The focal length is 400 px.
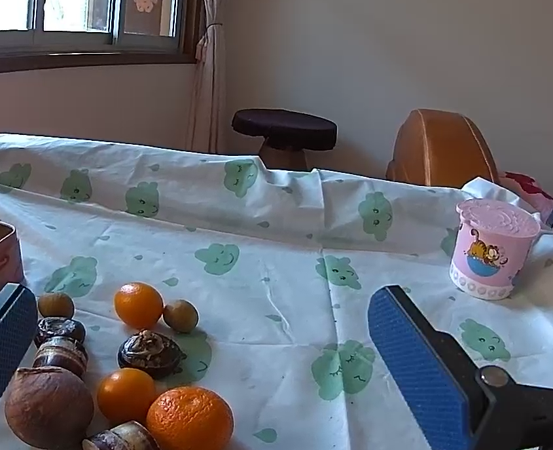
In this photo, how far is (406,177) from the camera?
1612 mm

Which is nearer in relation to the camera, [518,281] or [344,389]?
[344,389]

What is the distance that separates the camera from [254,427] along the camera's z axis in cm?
22.8

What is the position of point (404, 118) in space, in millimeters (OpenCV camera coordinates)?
(828, -640, 2388)

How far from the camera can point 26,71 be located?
1.206 meters

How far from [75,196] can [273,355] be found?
0.334 meters

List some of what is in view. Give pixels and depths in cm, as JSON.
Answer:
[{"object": "brown round fruit", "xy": [48, 407], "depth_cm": 16.1}, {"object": "pink cup", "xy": [495, 255], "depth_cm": 37.9}, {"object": "table", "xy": [328, 179], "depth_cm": 51.8}]

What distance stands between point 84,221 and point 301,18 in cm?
235.2

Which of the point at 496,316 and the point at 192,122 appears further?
the point at 192,122

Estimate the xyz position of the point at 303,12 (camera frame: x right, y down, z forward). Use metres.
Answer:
(0.220, -1.336, 2.318)

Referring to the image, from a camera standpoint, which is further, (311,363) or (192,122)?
(192,122)

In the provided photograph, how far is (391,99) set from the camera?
2371 millimetres

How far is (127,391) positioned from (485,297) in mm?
371

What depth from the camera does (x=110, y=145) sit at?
0.506 metres

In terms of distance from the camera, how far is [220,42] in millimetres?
2292

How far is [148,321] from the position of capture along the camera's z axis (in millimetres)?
285

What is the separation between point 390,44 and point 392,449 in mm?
2461

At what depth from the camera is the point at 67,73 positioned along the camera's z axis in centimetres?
140.3
